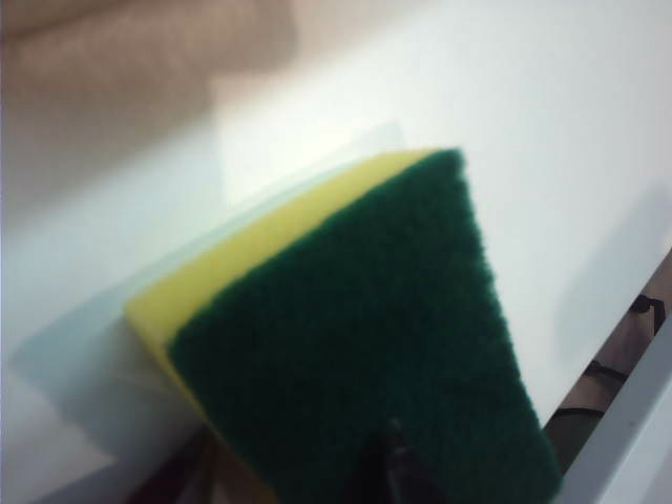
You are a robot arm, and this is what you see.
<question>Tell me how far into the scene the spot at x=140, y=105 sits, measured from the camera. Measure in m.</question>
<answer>0.089</answer>
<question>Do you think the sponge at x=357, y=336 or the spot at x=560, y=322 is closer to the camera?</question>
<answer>sponge at x=357, y=336</answer>
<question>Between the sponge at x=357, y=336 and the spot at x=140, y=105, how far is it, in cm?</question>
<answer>6.2</answer>
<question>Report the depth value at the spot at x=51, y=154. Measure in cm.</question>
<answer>8.2</answer>
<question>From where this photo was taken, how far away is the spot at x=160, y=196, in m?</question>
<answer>0.093</answer>
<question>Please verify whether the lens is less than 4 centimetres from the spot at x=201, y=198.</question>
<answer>No</answer>
